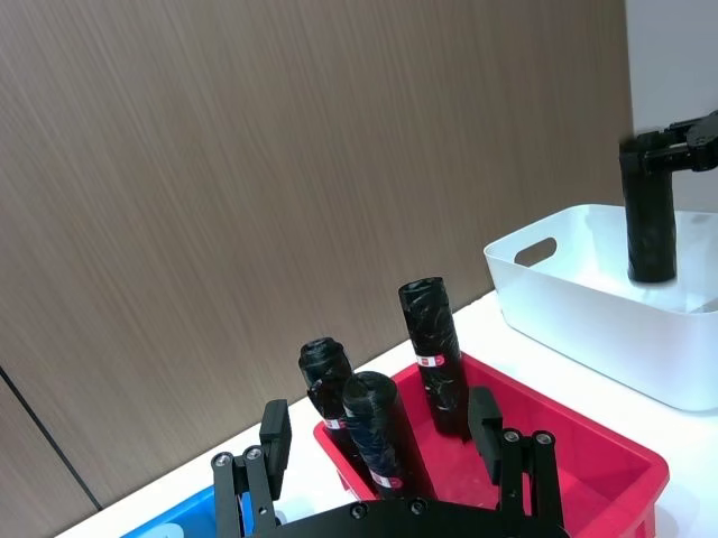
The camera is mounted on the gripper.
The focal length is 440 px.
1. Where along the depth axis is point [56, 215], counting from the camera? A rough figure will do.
45cm
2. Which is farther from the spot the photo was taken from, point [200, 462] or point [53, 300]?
Point [200, 462]
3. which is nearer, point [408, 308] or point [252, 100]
Point [408, 308]
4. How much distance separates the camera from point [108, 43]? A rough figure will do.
44cm
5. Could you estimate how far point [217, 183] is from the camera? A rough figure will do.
51cm
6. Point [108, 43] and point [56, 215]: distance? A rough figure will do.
18cm
